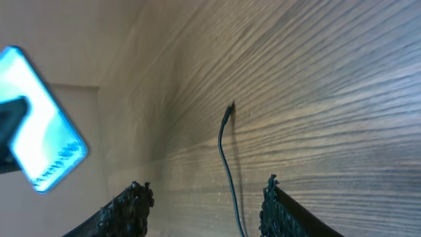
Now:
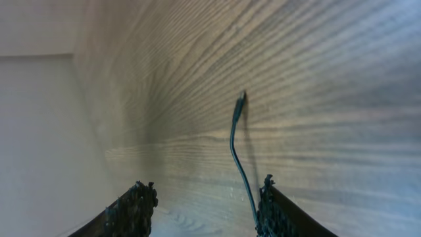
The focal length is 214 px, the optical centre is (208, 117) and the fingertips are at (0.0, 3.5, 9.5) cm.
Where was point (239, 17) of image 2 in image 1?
[231, 47]
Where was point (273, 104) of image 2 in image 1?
[253, 109]
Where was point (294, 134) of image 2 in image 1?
[268, 132]
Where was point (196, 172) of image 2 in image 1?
[191, 183]
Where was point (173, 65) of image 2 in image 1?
[182, 87]
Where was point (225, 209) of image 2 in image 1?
[212, 217]
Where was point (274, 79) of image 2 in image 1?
[254, 90]
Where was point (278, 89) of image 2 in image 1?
[256, 97]
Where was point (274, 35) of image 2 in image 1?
[254, 57]
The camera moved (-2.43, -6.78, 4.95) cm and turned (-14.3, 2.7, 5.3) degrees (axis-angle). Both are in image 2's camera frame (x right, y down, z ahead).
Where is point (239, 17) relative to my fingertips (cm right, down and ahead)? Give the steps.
Same point in image 1: (231, 47)
Lens distortion: small
Corrected for the turn = (231, 47) rotated by (14.3, -2.7, -5.3) degrees = (213, -20)
Parallax in y = -20 - 17 = -37 px
Pixels from centre = -20 - 117 = -137 px
Depth = (focal length * move down - pixels from centre * move ahead) / parallax = (214 * (-6.78) - (-137) * 4.95) / (-37) = (-1450.92 - (-678.15)) / (-37) = -772.77 / (-37) = 20.9 cm
Right of the camera = (x - centre x) * depth / focal length = (239 - 208) * 20.9 / 214 = 3.0 cm
Down from the camera = (y - centre y) * depth / focal length = (17 - 117) * 20.9 / 214 = -9.8 cm
Offset = (right, down, depth) - fingertips = (3.0, -9.8, 20.9) - (0.0, 3.5, 9.5) = (3.0, -13.3, 11.4) cm
Would the fingertips close on that exact spot? no
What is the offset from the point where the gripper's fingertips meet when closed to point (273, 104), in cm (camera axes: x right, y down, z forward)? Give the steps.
Same point in image 1: (253, 109)
Lens distortion: small
Corrected for the turn = (253, 109) rotated by (14.3, -2.7, -5.3) degrees = (241, 50)
Parallax in y = 50 - 104 = -54 px
Pixels from centre = 50 - 117 = -67 px
Depth = (focal length * move down - pixels from centre * move ahead) / parallax = (214 * (-6.78) - (-67) * 4.95) / (-54) = (-1450.92 - (-331.65)) / (-54) = -1119.27 / (-54) = 20.7 cm
Right of the camera = (x - centre x) * depth / focal length = (273 - 208) * 20.7 / 214 = 6.3 cm
Down from the camera = (y - centre y) * depth / focal length = (104 - 117) * 20.7 / 214 = -1.3 cm
Offset = (right, down, depth) - fingertips = (6.3, -1.3, 20.7) - (0.0, 3.5, 9.5) = (6.3, -4.8, 11.2) cm
Would the fingertips close on that exact spot? no
